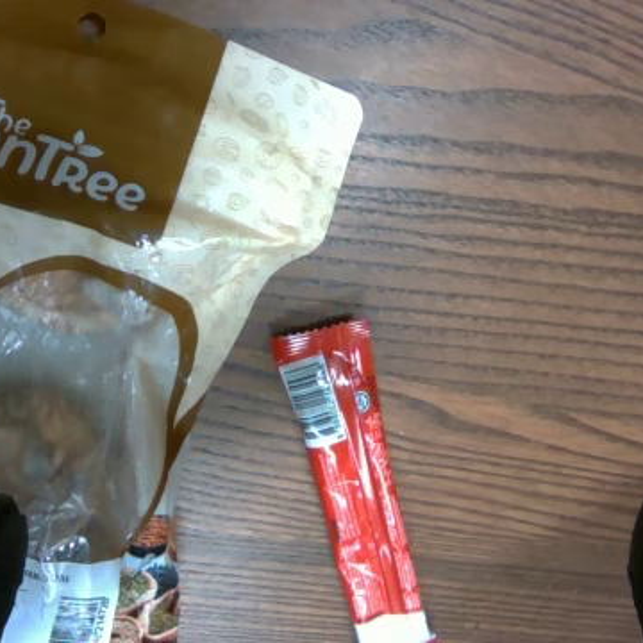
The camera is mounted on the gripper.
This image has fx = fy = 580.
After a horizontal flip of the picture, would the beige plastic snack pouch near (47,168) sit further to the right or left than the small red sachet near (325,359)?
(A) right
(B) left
A
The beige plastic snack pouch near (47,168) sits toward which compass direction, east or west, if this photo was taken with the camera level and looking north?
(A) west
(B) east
A
